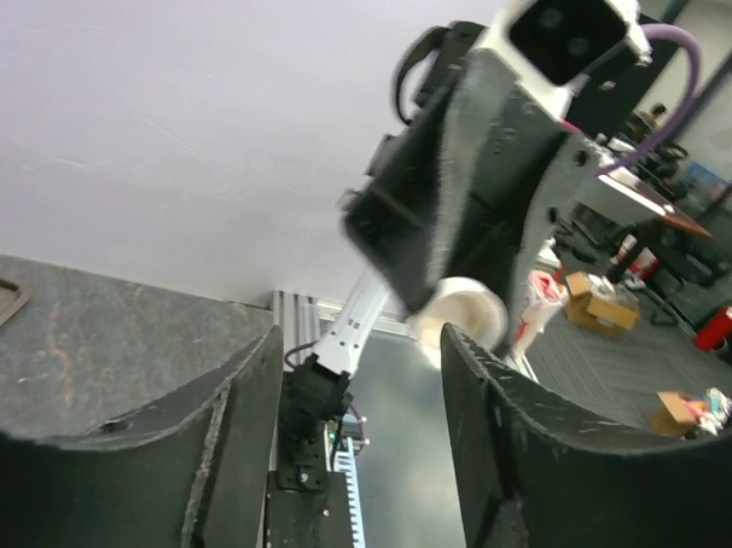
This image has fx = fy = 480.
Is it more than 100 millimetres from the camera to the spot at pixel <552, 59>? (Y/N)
Y.
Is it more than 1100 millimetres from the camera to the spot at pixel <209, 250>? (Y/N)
N.
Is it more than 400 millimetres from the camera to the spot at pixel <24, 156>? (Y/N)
Y.
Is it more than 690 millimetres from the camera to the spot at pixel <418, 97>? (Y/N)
N.
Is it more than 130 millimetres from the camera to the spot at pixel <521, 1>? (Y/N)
Y.
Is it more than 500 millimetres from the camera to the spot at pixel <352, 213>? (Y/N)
N.
